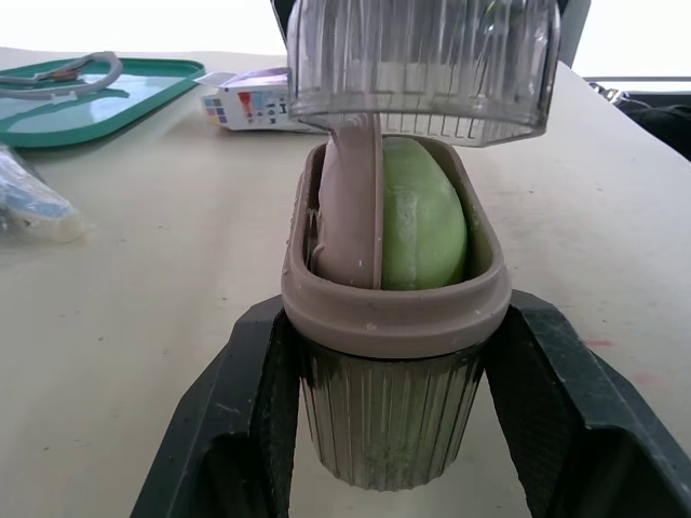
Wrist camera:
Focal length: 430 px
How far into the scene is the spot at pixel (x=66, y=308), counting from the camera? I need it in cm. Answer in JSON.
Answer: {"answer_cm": 19.0}
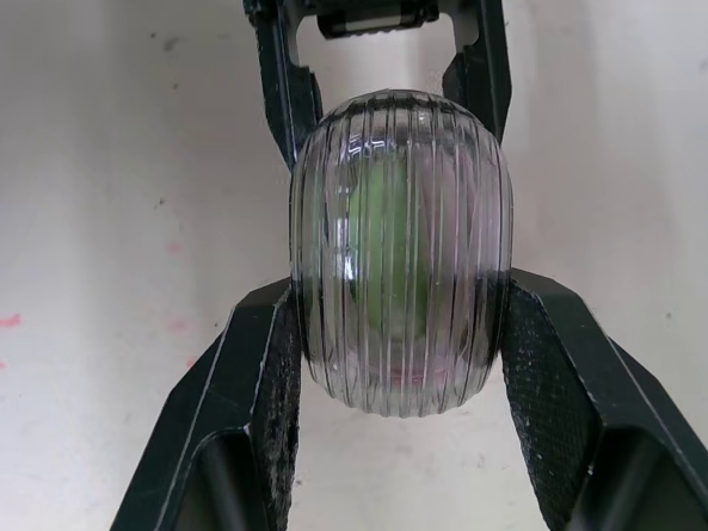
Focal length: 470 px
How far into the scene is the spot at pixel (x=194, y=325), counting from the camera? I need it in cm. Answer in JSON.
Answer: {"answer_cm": 20.2}
